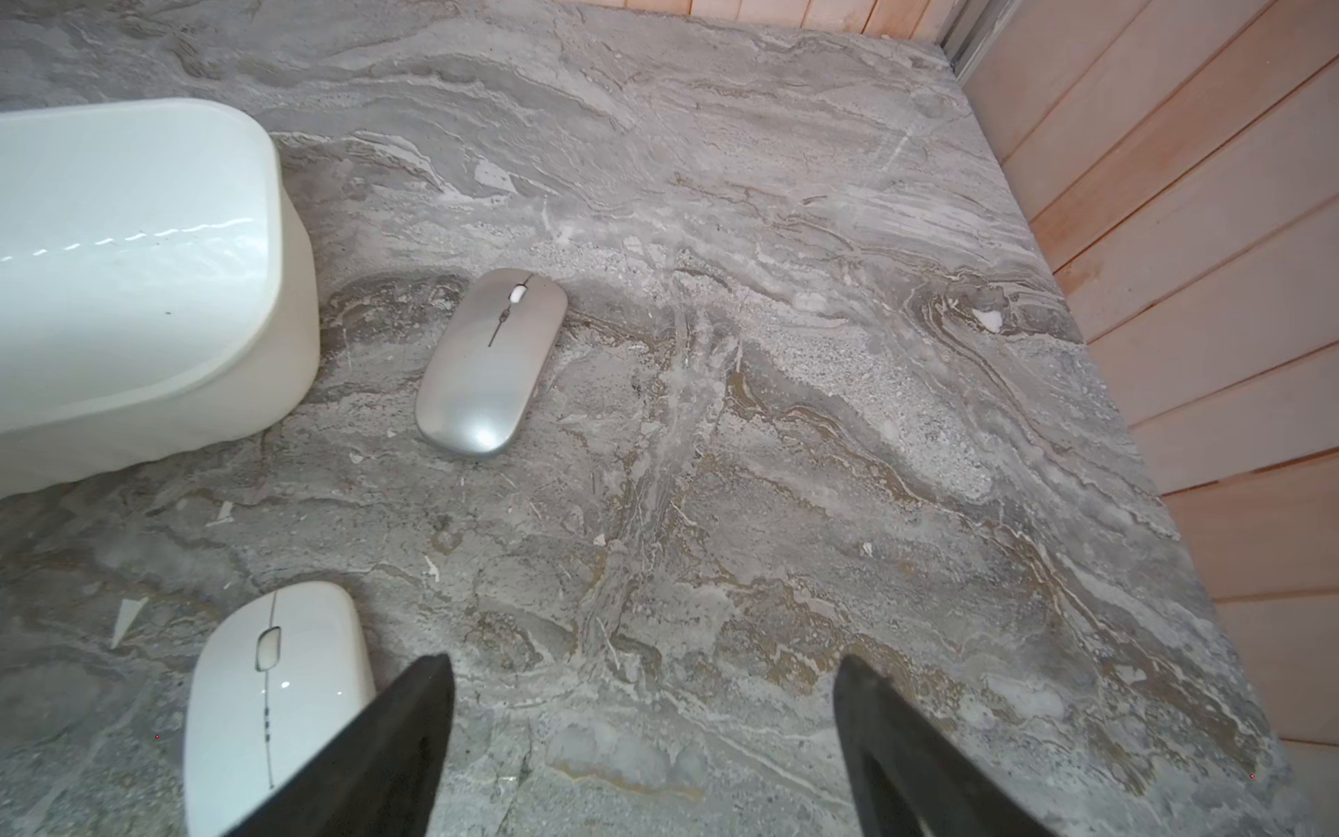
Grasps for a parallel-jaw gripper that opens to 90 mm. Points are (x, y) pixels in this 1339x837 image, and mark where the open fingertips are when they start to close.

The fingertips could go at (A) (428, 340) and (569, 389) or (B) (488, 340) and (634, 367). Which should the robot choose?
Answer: A

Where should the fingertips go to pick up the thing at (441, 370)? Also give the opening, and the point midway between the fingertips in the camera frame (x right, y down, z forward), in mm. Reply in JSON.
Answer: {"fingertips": [[432, 340], [566, 384]], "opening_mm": 80, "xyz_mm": [-82, -27, 268]}

